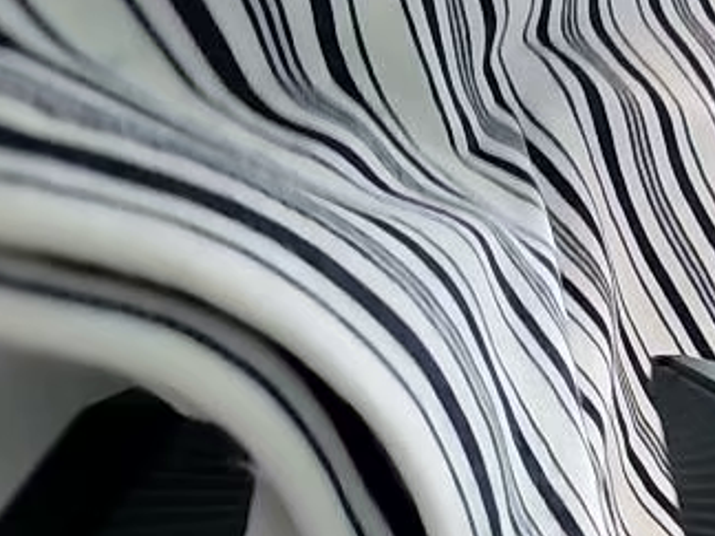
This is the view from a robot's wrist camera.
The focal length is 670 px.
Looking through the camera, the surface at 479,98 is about 13.7 cm away.
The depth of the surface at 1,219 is 7.9 cm.
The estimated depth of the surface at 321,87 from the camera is 11.3 cm.
